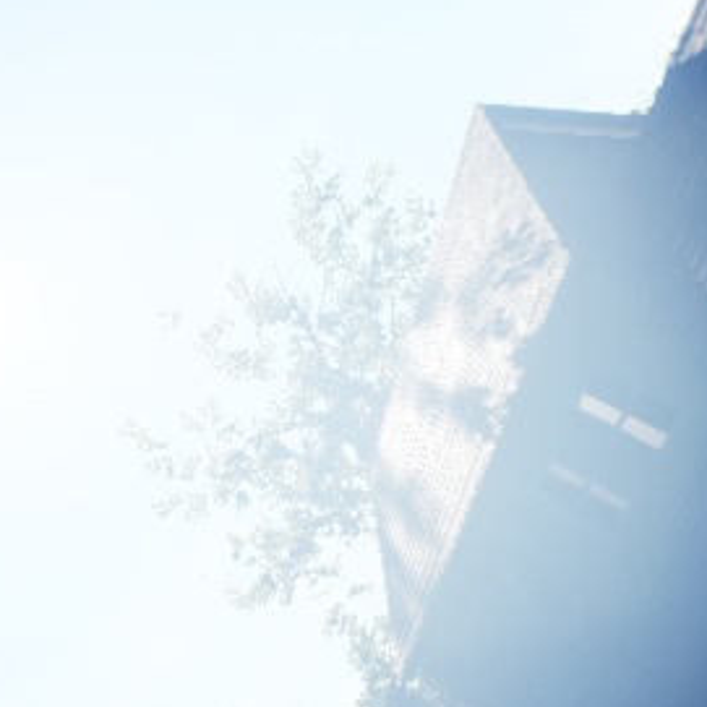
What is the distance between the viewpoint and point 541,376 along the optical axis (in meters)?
14.5

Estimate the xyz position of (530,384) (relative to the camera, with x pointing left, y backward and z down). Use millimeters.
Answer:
(-2912, -14241, 545)

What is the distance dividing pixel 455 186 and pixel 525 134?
6.10ft

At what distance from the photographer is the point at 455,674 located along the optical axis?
60.8ft

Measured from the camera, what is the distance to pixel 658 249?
15315 millimetres

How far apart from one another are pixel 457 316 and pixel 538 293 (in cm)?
421

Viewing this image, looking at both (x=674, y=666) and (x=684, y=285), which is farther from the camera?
(x=674, y=666)

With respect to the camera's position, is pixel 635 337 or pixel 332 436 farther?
pixel 332 436

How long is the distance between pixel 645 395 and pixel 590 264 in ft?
7.56

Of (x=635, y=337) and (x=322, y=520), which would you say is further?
(x=322, y=520)

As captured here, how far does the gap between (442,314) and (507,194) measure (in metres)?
3.97

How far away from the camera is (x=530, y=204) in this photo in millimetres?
14901

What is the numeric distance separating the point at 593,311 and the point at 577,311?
248mm

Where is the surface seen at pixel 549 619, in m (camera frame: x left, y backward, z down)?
(-4.78, -20.92, 6.60)

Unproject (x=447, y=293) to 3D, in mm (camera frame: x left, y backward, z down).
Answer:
(-2061, -19176, -1324)

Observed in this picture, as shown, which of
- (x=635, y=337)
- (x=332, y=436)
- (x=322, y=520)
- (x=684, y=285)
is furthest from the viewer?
(x=322, y=520)

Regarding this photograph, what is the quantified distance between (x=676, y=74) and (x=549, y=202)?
3198mm

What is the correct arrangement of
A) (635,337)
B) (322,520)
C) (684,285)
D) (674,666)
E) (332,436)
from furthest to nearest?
1. (322,520)
2. (332,436)
3. (674,666)
4. (684,285)
5. (635,337)

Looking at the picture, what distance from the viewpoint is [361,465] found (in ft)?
143

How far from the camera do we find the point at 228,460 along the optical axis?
34439 millimetres

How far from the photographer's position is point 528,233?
585 inches

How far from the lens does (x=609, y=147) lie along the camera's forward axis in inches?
767

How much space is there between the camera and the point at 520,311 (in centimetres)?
1476
